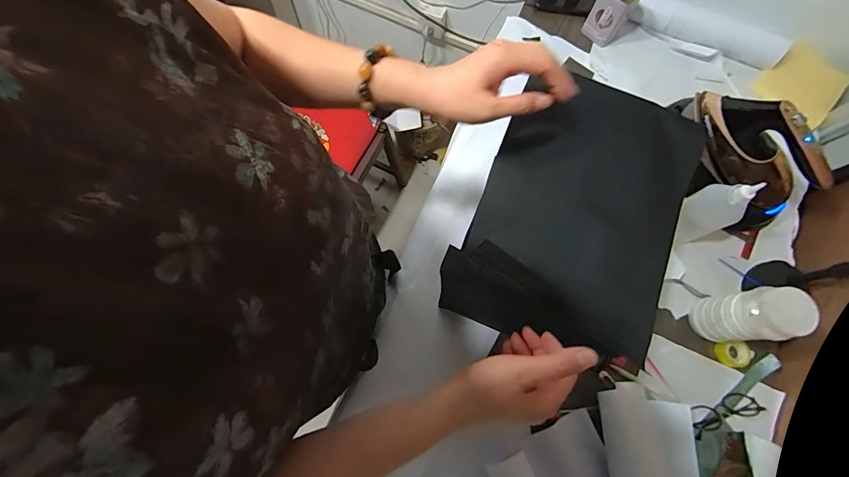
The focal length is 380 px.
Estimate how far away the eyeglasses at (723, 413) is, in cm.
66.4
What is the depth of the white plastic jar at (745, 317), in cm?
63.8
